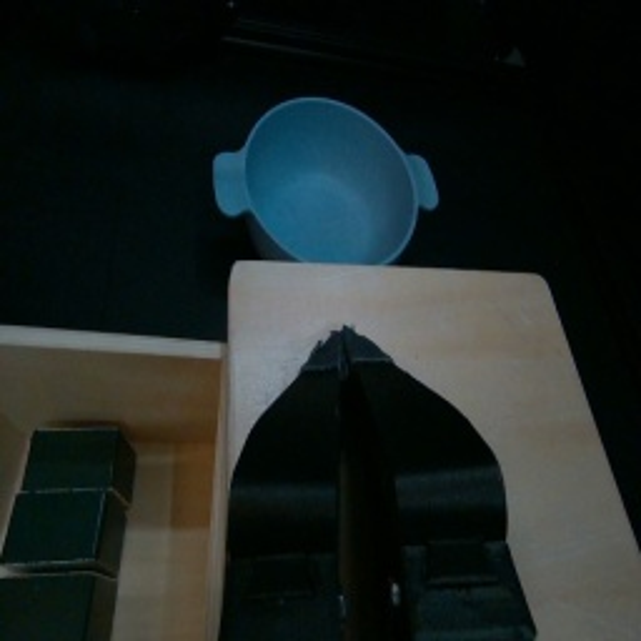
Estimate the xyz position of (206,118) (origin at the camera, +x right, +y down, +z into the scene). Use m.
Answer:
(-0.126, -0.162, 0.424)

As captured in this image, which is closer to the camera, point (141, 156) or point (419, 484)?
point (419, 484)

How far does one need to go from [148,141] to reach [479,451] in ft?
1.340

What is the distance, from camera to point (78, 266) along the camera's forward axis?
1.057ft

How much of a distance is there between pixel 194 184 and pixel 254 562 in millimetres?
359

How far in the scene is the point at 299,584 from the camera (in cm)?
6.8

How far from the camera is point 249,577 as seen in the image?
0.069 meters

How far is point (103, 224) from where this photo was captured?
1.127 feet

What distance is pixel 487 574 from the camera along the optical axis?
0.223 feet

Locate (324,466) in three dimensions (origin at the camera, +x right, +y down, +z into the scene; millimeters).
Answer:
(0, 22, 76)

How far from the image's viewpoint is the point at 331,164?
0.393m

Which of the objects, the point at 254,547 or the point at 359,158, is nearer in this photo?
the point at 254,547

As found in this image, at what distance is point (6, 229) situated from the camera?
1.049ft

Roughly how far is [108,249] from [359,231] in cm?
22.5

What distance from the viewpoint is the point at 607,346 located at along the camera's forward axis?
42.6 cm

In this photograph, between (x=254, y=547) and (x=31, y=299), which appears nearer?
(x=254, y=547)

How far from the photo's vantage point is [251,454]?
0.079m

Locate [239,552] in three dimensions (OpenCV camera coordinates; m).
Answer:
(-0.015, 0.031, 0.070)

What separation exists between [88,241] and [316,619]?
1.134 ft

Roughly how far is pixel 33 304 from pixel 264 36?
0.357 meters
